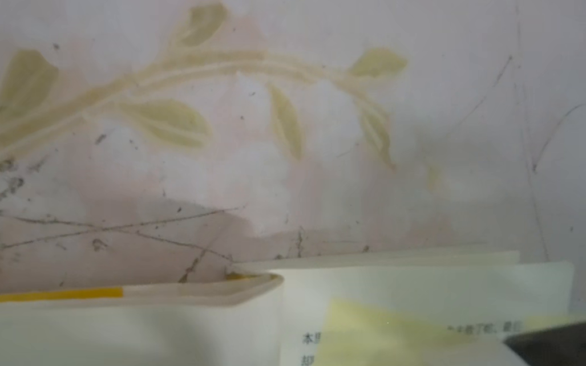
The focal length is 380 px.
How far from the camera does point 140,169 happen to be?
0.11 meters

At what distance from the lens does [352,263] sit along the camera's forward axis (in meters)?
0.16

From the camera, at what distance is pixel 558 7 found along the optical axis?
8.99 inches

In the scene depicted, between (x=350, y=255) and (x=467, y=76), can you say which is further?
(x=467, y=76)

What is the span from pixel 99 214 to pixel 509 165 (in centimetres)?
19.2

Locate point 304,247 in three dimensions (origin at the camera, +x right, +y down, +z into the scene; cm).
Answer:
(0.3, 2.3, 15.1)

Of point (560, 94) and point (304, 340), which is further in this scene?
point (560, 94)

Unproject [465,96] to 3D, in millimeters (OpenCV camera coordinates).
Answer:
(70, -34, 196)

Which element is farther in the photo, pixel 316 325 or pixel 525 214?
pixel 525 214

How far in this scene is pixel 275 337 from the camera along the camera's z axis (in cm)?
13.3

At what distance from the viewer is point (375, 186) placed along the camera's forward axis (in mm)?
169

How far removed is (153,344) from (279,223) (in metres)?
0.06

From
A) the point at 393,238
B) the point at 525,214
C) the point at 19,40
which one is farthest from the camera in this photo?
the point at 525,214

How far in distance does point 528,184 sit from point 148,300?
0.645 ft

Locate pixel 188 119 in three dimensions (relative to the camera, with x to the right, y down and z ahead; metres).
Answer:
(-0.034, -0.019, 0.122)

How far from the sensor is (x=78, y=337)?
9.6cm

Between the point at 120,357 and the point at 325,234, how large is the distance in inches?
3.43

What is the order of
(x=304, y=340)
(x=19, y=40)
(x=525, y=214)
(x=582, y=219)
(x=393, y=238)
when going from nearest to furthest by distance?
(x=19, y=40)
(x=304, y=340)
(x=393, y=238)
(x=525, y=214)
(x=582, y=219)

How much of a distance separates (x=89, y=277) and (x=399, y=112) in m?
0.13

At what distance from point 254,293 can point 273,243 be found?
22mm

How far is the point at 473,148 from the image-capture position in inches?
7.93

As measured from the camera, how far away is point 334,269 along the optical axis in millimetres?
150

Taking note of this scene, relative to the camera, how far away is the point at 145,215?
114 mm
